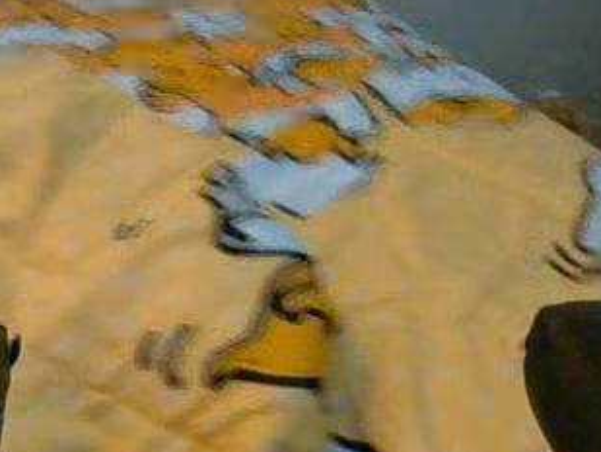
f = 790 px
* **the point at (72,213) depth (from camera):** 44.9 centimeters
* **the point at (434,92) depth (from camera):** 77.6 centimeters
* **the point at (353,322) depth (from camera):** 41.3 centimeters
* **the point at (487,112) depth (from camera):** 73.5 centimeters
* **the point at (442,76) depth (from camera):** 82.4 centimeters
